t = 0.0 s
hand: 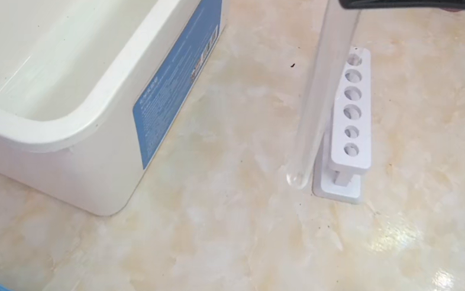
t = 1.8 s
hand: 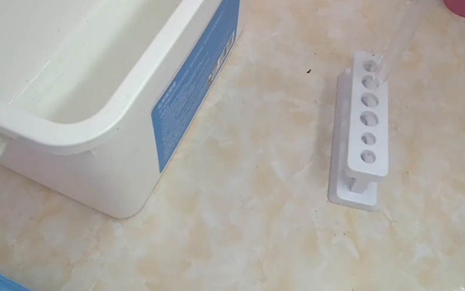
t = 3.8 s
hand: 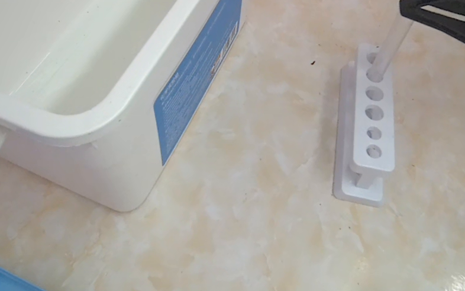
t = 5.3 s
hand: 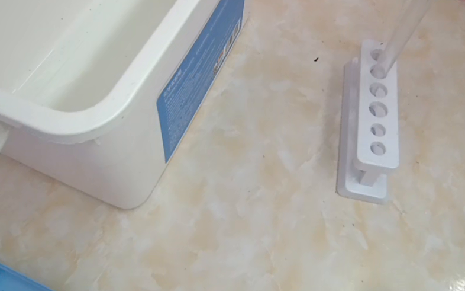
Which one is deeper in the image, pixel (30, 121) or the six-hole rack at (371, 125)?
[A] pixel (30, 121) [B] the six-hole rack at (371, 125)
[B] the six-hole rack at (371, 125)

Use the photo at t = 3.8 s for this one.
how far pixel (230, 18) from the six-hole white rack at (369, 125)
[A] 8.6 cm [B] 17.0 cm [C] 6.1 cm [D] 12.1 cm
[B] 17.0 cm

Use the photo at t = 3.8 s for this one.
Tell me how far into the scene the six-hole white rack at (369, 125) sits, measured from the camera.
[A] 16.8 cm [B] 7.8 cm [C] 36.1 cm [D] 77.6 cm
[C] 36.1 cm

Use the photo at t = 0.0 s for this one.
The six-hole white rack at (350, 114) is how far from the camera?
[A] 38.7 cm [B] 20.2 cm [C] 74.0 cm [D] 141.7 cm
[A] 38.7 cm

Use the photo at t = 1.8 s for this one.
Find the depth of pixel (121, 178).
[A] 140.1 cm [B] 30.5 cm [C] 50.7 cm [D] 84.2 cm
[B] 30.5 cm

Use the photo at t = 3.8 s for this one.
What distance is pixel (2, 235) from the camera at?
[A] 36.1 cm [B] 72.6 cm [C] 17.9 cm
[A] 36.1 cm

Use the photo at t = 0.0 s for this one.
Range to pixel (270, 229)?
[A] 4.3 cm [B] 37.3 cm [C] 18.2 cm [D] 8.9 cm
[B] 37.3 cm

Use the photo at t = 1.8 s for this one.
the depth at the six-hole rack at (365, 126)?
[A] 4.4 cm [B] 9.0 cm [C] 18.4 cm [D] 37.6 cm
[D] 37.6 cm

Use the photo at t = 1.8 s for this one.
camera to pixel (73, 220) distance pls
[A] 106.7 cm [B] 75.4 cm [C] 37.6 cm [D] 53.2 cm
[C] 37.6 cm

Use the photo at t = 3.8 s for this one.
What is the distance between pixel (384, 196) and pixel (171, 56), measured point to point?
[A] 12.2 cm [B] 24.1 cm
[B] 24.1 cm

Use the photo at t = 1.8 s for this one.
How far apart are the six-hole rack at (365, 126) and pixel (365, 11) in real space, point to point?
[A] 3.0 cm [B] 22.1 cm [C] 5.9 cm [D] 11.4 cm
[B] 22.1 cm

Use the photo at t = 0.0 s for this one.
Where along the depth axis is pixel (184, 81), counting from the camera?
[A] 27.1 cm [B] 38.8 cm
[B] 38.8 cm

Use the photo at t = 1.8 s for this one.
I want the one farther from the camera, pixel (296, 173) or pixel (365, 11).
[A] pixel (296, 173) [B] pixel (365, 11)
[B] pixel (365, 11)

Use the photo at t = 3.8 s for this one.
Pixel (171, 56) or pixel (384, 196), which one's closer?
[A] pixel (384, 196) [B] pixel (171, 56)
[B] pixel (171, 56)

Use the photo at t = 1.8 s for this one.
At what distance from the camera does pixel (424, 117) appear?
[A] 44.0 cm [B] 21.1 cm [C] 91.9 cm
[A] 44.0 cm

